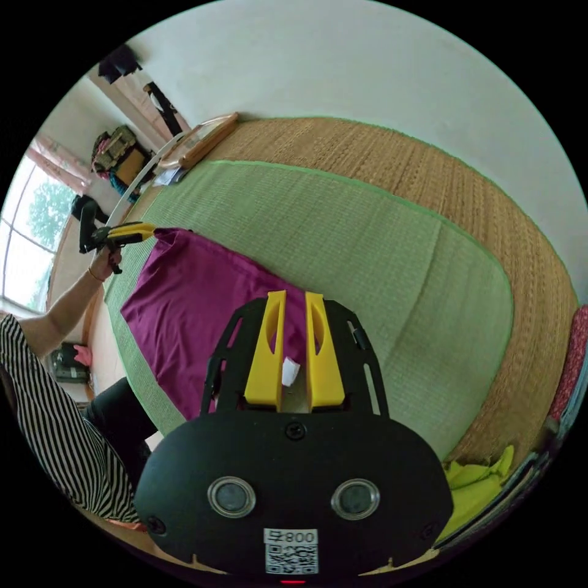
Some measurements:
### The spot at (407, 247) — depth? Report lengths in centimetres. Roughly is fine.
30 centimetres

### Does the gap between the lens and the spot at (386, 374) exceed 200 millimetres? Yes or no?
yes

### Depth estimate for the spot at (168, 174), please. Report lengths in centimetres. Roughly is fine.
66 centimetres

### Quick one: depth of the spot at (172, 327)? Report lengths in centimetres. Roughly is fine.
41 centimetres

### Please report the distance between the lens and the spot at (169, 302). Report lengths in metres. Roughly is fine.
0.43 metres

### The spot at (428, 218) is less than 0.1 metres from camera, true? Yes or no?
no

